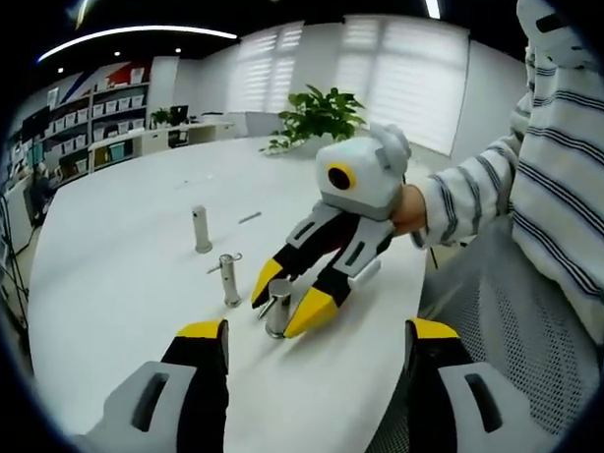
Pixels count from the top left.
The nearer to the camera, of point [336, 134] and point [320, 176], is point [320, 176].
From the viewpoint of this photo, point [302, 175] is 0.655 m away.
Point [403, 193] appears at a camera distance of 0.198 m.
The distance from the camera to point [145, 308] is 0.172 m.
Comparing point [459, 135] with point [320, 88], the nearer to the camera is point [459, 135].
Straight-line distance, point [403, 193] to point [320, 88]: 2.910 m.
